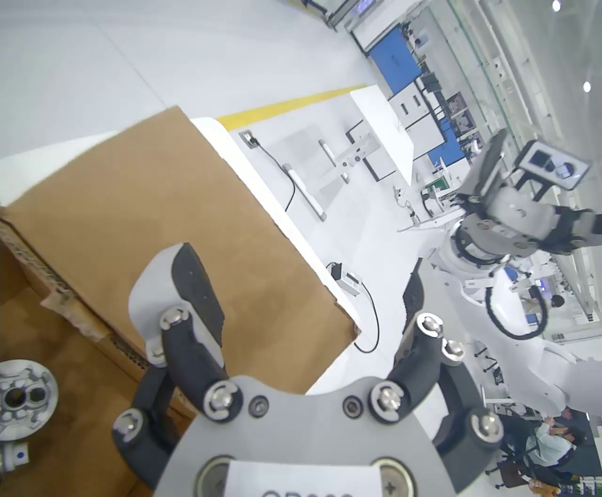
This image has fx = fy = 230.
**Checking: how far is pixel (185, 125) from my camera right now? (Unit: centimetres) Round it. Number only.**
14

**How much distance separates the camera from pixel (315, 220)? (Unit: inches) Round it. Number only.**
65

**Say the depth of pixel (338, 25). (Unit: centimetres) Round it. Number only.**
374

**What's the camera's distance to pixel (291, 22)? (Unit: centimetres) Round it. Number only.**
262

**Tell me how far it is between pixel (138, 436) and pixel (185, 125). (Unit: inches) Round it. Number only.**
6

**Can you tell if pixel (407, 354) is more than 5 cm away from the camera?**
Yep

